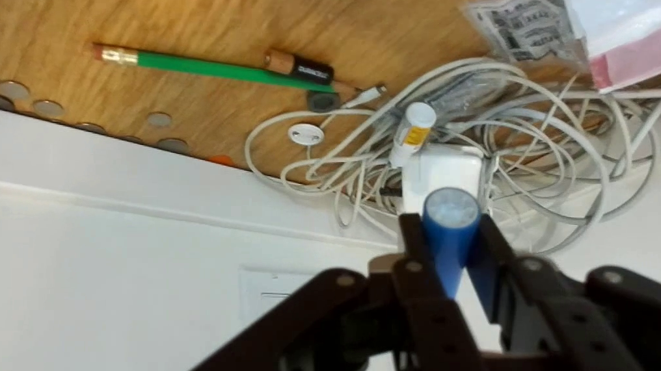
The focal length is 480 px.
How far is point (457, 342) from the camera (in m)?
0.091
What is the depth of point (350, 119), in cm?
41.5
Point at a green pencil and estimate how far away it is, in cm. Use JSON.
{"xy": [114, 54], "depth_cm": 29.9}
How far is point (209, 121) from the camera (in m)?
0.391
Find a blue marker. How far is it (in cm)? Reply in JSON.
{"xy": [452, 208], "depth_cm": 15.5}
